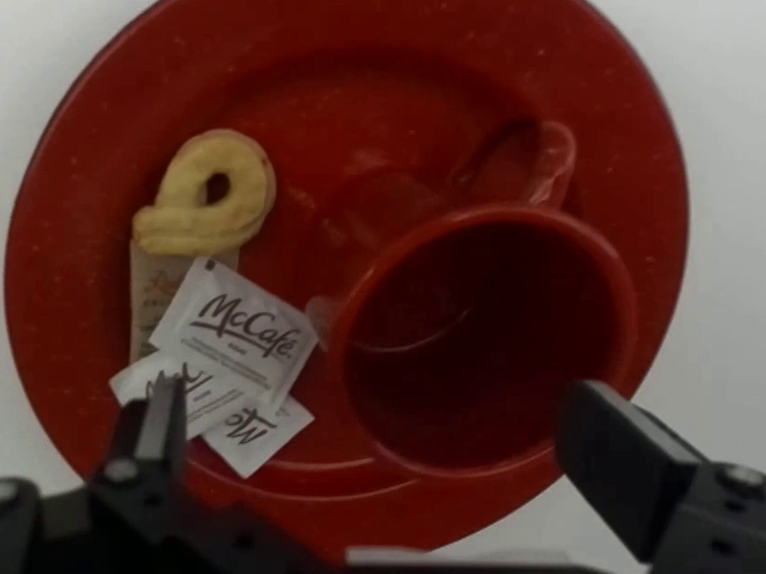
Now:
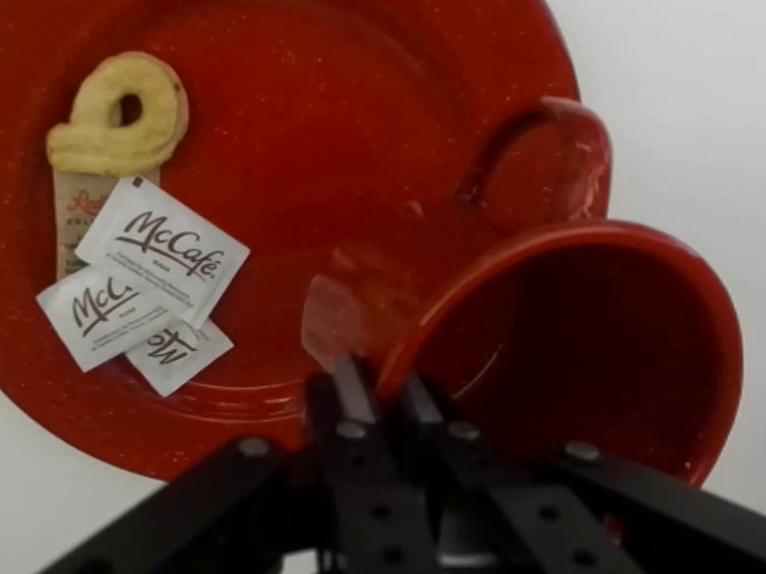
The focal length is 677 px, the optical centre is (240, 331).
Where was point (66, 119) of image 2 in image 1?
[153, 202]
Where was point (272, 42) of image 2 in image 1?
[360, 120]
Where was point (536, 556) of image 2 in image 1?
on the gripper
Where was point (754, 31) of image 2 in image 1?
out of view
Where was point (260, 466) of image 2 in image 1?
on the gripper
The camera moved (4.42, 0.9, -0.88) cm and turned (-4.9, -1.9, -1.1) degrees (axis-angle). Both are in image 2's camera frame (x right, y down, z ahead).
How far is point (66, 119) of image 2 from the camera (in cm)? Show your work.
Same point in image 1: (153, 202)
Lens distortion: small
With the camera's turn undone = (153, 202) rotated by (4.9, 1.9, 1.1) degrees = (177, 140)
Shift in x = 177 − 66 = 111 px
Pixels from centre = 177 − 240 = -63 px
Depth = (focal length × move right − pixels from centre × move ahead) ÷ shift = (677 × 4.42 − (-63) × (-0.88)) ÷ 111 = (2992.34 − 55.44) ÷ 111 = 2936.9 ÷ 111 = 26.5 cm
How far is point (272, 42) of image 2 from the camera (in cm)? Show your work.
Same point in image 1: (360, 120)
Lens distortion: small
With the camera's turn undone = (360, 120) rotated by (4.9, 1.9, 1.1) degrees = (392, 56)
Shift in x = 392 − 272 = 120 px
Pixels from centre = 392 − 240 = 152 px
Depth = (focal length × move right − pixels from centre × move ahead) ÷ shift = (677 × 4.42 − 152 × (-0.88)) ÷ 120 = (2992.34 − (-133.76)) ÷ 120 = 3126.1 ÷ 120 = 26.1 cm
